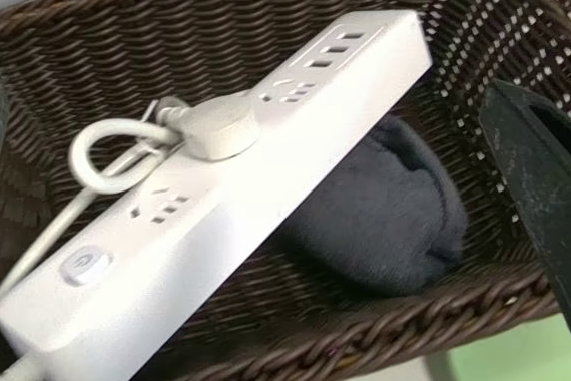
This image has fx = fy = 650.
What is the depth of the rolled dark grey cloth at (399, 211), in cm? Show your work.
Actual size ≈ 7.0 cm
Edges: (339, 275), (443, 167)
Size in the image = √((443 − 339)² + (275 − 167)²) = 150 px
Distance from the camera = focal length × actual size ÷ size in the image = 650 × 7.0 ÷ 150 = 30.3 cm
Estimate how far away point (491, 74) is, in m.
0.330
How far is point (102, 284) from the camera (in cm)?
22.2
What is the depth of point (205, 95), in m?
0.381
